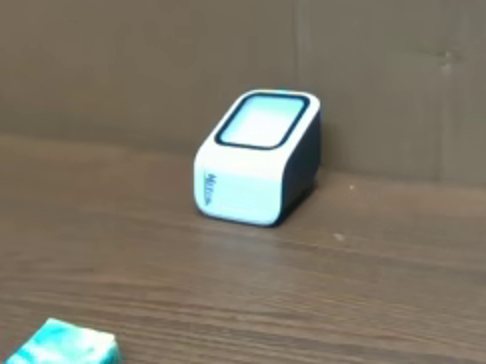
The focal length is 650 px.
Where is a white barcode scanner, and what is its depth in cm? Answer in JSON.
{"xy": [257, 167], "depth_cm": 55.9}
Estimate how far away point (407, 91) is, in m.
0.615
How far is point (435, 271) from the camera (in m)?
0.485
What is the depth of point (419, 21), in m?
0.585
